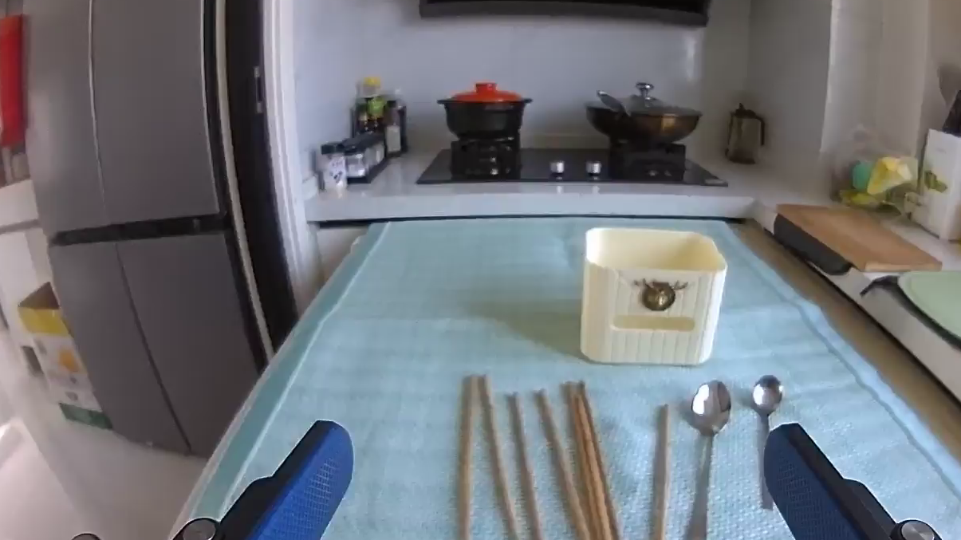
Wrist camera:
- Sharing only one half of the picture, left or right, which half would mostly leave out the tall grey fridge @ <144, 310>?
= right
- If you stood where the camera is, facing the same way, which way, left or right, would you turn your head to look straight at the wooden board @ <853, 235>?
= right
